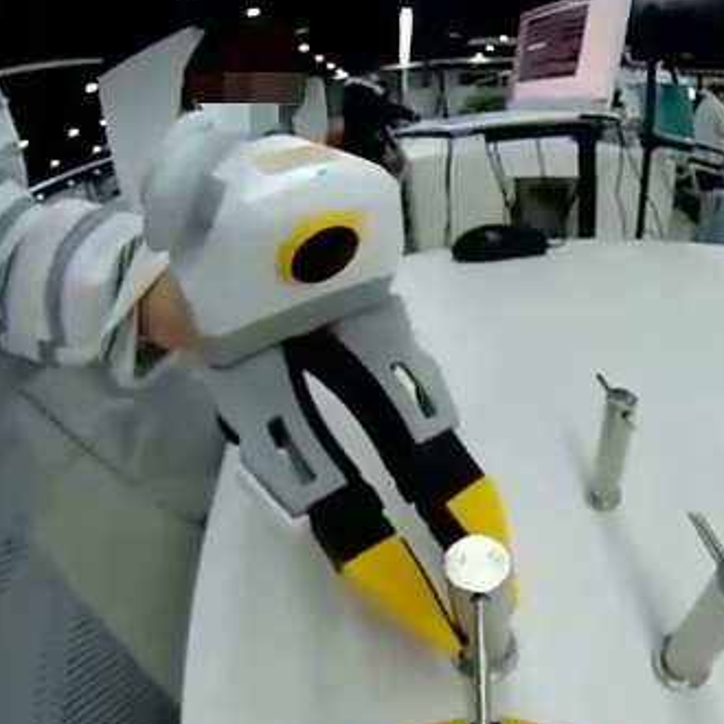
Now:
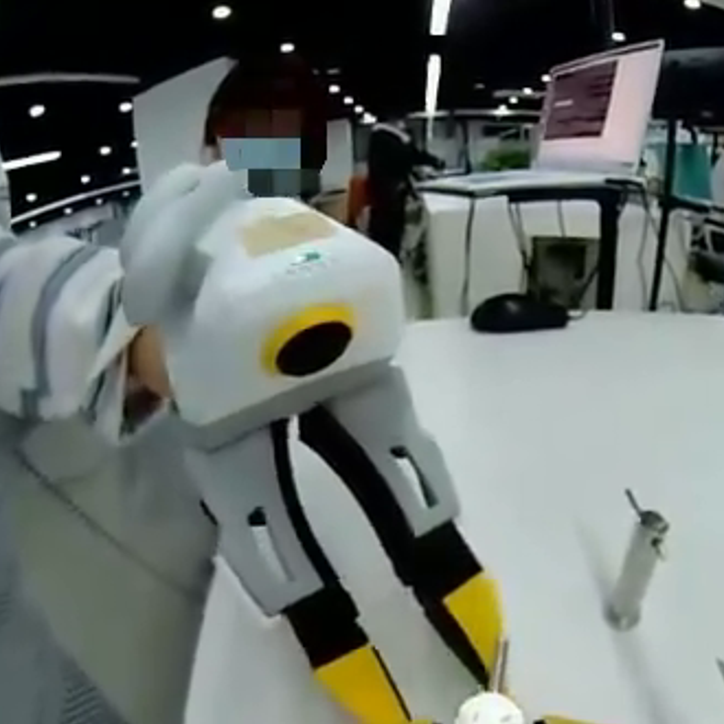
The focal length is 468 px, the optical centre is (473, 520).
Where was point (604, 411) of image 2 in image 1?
[584, 327]
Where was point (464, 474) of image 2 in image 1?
[458, 392]
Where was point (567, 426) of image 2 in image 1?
[548, 341]
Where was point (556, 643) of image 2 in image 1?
[543, 529]
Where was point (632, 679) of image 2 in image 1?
[618, 559]
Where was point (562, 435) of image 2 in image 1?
[544, 349]
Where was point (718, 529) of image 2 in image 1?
[697, 428]
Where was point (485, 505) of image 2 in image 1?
[472, 412]
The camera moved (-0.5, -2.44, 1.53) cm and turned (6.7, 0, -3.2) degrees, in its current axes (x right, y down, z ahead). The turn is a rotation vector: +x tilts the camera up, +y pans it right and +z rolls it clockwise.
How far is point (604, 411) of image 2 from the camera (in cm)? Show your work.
Same point in image 1: (584, 327)
Lens distortion: too large to triangulate
Estimated depth ≈ 35.5 cm
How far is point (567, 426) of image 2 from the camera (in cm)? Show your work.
Same point in image 1: (548, 341)
Lens distortion: too large to triangulate
Estimated depth ≈ 33.9 cm
